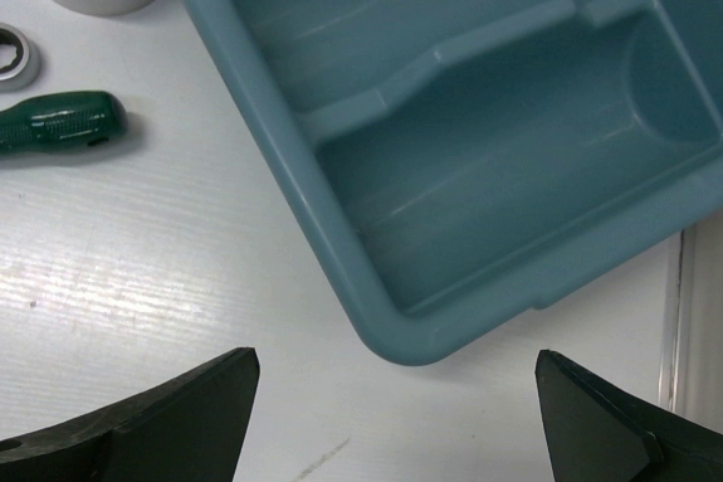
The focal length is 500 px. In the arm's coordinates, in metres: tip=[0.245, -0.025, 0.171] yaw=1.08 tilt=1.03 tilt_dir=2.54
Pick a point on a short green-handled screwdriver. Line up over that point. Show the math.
Short green-handled screwdriver: pixel (84, 118)
Spot straight below the gripper: (355, 367)
Error right in the picture ≈ -0.152 m
Error up in the picture ≈ 0.132 m
Picture right, in the arm's axes = (cos(yaw), sin(yaw)) = (cos(1.08), sin(1.08)) = (0.471, 0.882)
Picture up, in the arm's axes = (-sin(yaw), cos(yaw)) = (-0.882, 0.471)
Move = error right × picture right + error up × picture up = -0.152 × (0.471, 0.882) + 0.132 × (-0.882, 0.471) = (-0.188, -0.072) m
Target = tip + move = (0.245, -0.025) + (-0.188, -0.072) = (0.057, -0.097) m
Distance to move = √((-0.188)² + (-0.072)²) = 0.201 m
Lined up already (within 0.02 m)? 0.201 ≥ 0.02, so no
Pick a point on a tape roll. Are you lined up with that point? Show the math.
Tape roll: pixel (20, 72)
Spot straight below the gripper: (355, 367)
Error right in the picture ≈ -0.195 m
Error up in the picture ≈ 0.164 m
Picture right, in the arm's axes = (cos(yaw), sin(yaw)) = (cos(1.08), sin(1.08)) = (0.471, 0.882)
Picture up, in the arm's axes = (-sin(yaw), cos(yaw)) = (-0.882, 0.471)
Move = error right × picture right + error up × picture up = -0.195 × (0.471, 0.882) + 0.164 × (-0.882, 0.471) = (-0.236, -0.095) m
Target = tip + move = (0.245, -0.025) + (-0.236, -0.095) = (0.009, -0.120) m
Distance to move = √((-0.236)² + (-0.095)²) = 0.254 m
Lined up (within 0.02 m)? 0.254 ≥ 0.02, so no
